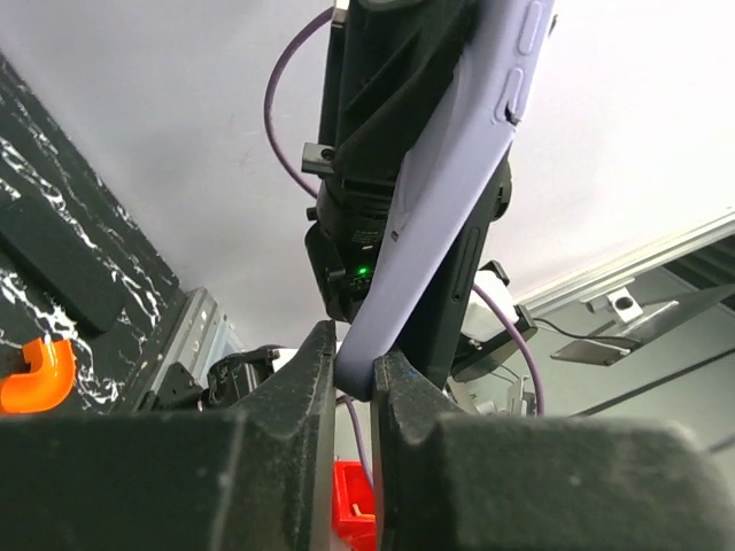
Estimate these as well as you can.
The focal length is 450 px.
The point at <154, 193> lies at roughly 65.0cm from the camera.
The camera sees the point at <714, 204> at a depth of 75.8cm.
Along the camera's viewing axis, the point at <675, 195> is 74.2cm out.
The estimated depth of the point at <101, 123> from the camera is 59.9cm.
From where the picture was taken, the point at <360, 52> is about 17.8cm away.
